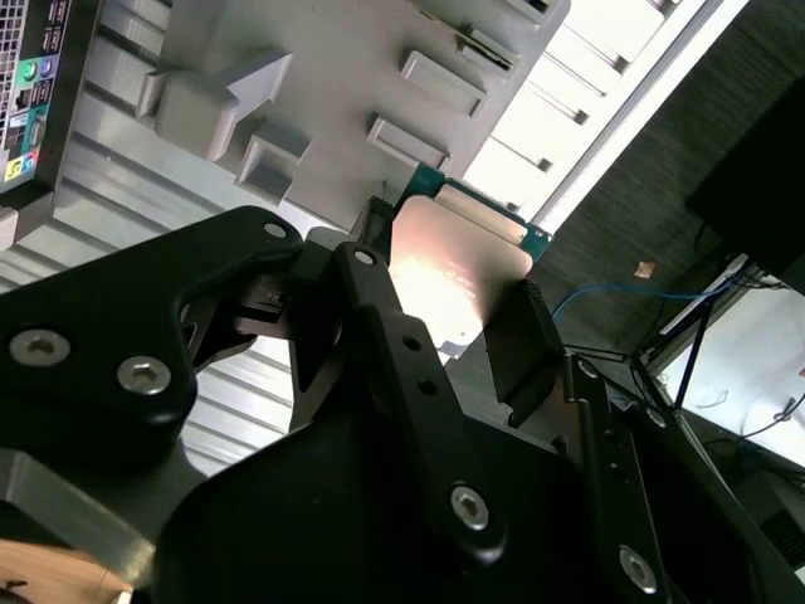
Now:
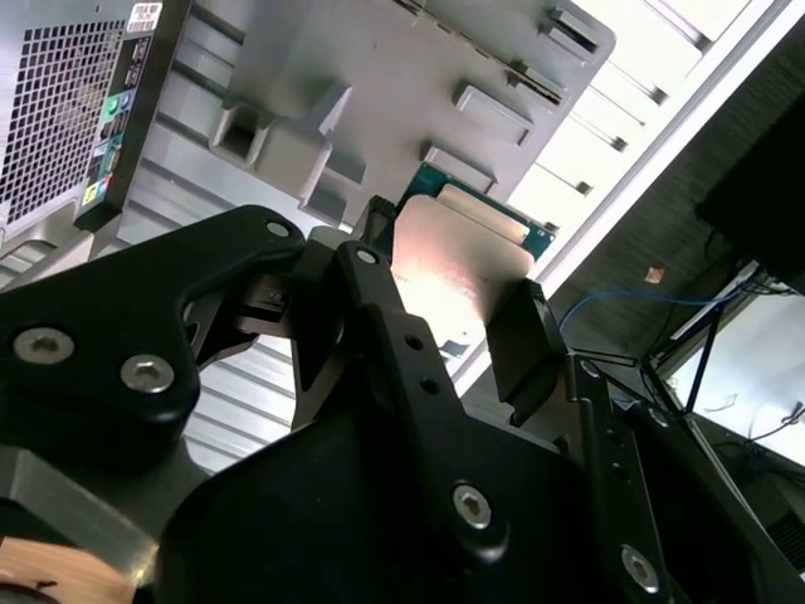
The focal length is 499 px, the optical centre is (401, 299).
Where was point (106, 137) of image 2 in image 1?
[25, 107]
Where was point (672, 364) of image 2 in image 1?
[662, 360]
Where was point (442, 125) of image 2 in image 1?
[388, 95]
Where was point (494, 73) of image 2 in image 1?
[442, 37]
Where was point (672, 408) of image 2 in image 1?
[661, 404]
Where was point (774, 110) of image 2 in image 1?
[764, 100]
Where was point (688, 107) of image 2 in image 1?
[652, 76]
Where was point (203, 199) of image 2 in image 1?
[146, 179]
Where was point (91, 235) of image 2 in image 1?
[14, 213]
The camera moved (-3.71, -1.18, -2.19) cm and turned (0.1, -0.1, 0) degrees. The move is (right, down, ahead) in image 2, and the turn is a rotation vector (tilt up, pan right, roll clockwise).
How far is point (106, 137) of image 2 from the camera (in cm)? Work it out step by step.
In image 1: (25, 107)
Lens distortion: small
Corrected for the turn = (25, 107) rotated by (-0.1, 0.1, 0) degrees = (27, 108)
Disparity in x = 27 − 106 = -79 px
Pixels from centre = 27 − 401 = -374 px
Depth = (focal length × move right − pixels from centre × move ahead) / disparity = (499 × (-3.71) − (-374) × (-2.19)) / (-79) = (-1851.29 − 819.06) / (-79) = -2670.35 / (-79) = 33.8 cm
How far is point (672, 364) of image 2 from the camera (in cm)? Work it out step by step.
In image 1: (662, 360)
Lens distortion: small
Corrected for the turn = (662, 360) rotated by (-0.1, 0.1, 0) degrees = (663, 361)
Disparity in x = 663 − 672 = -9 px, too small to triangulate
Depth by eye ≈ 137.5 cm
